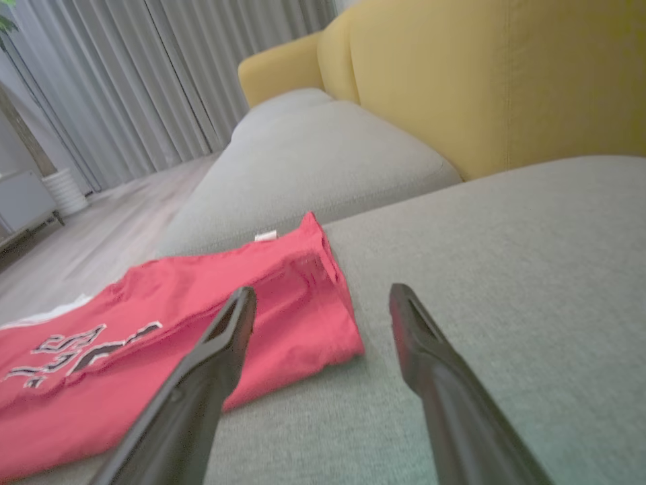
Find the depth of the spot at (473,41).
A. 0.16 m
B. 0.27 m
C. 0.47 m
C
Which of these two is further from the camera: the spot at (172,51), the yellow backrest at (492,81)?
A. the spot at (172,51)
B. the yellow backrest at (492,81)
A
Determine whether the spot at (11,209) or the spot at (624,350) is closer to the camera.
A. the spot at (624,350)
B. the spot at (11,209)
A
